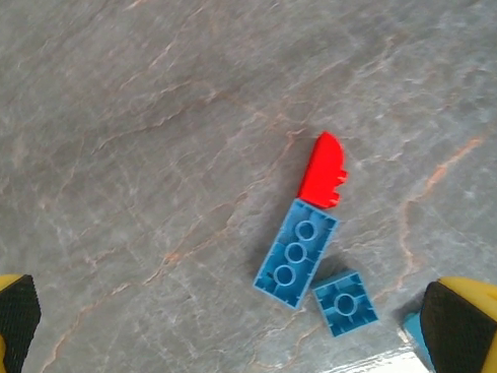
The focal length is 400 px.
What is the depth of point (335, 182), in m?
0.26
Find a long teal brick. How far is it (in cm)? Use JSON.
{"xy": [296, 253], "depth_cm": 26.3}
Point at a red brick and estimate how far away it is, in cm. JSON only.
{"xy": [323, 171], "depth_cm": 25.8}
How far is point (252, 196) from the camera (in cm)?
28.9
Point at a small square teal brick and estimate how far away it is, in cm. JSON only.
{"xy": [345, 302], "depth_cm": 25.5}
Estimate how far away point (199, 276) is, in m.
0.28
